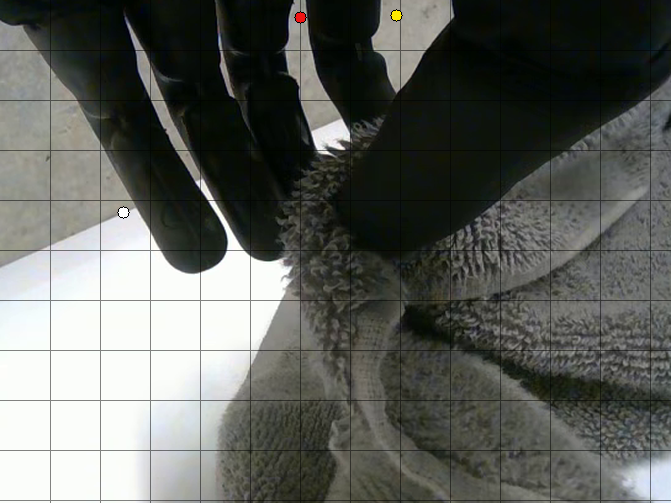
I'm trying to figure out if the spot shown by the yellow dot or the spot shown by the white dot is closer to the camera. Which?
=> the spot shown by the white dot
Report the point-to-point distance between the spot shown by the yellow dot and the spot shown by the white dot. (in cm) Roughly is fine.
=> 52 cm
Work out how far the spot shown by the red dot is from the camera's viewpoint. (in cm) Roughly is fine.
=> 71 cm
